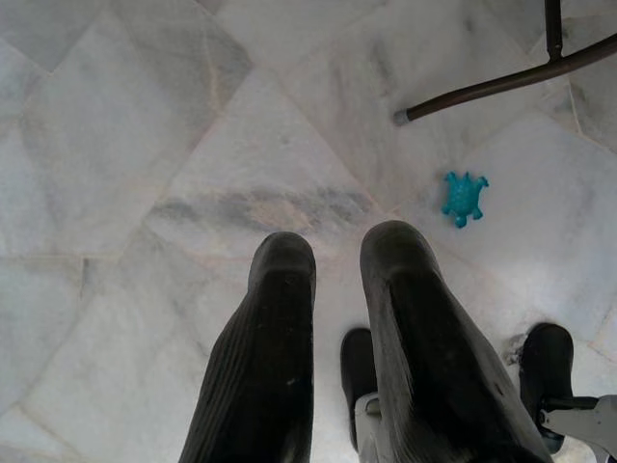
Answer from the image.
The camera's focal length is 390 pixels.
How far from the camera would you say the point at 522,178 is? 25.6 inches
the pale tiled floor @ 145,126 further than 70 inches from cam no
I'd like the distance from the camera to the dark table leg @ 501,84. 21.6 inches
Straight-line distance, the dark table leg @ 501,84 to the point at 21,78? 33.2 inches
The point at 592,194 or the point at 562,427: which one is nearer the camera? the point at 562,427
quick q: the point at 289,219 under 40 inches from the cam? yes
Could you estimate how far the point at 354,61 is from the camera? 27.1 inches
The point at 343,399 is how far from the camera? 25.0 inches
